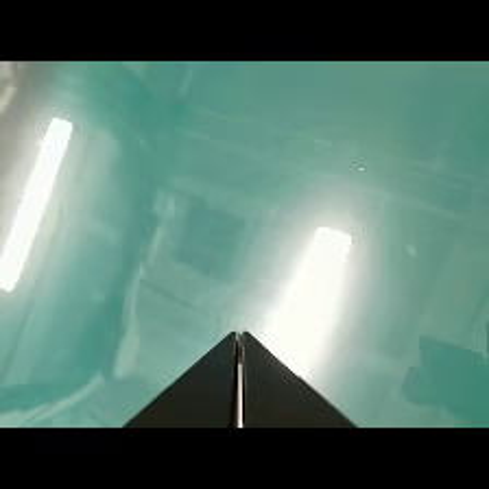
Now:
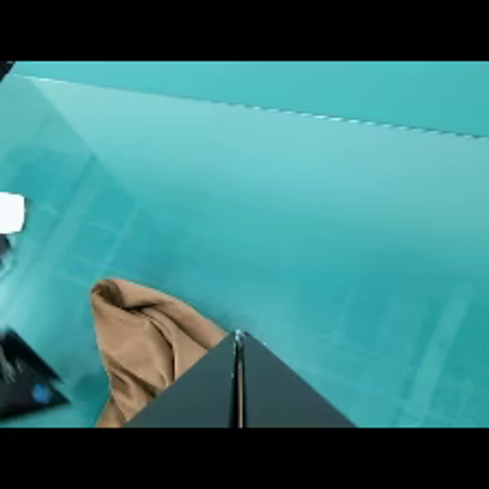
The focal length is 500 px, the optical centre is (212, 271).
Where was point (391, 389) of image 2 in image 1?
out of view
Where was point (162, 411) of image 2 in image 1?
on the gripper
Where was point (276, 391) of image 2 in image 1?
on the gripper
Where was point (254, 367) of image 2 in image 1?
on the gripper
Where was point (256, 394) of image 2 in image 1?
on the gripper
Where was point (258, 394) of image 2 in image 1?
on the gripper
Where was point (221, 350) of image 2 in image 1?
on the gripper
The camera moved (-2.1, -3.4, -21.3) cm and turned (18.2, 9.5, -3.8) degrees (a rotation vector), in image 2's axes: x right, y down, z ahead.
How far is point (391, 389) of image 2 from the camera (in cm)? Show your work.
Match in image 1: out of view, so can't triangulate
Estimated depth: about 50.4 cm
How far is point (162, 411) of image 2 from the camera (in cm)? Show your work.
Match in image 1: it moves with the camera, so can't triangulate
Estimated depth: about 11.0 cm
